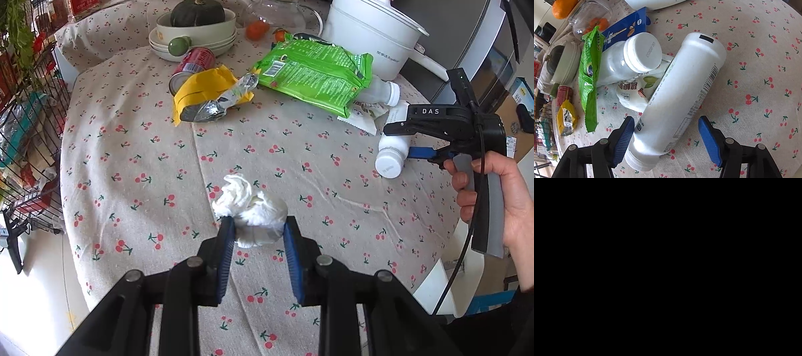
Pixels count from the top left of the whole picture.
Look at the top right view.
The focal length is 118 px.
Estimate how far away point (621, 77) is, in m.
0.131
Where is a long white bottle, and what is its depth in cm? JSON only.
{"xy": [681, 98], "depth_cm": 10.2}
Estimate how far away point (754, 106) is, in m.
0.107
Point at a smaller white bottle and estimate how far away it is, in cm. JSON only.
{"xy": [632, 60], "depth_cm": 9.9}
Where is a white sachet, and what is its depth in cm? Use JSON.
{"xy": [635, 91], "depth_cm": 14.8}
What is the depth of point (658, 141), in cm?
10.1
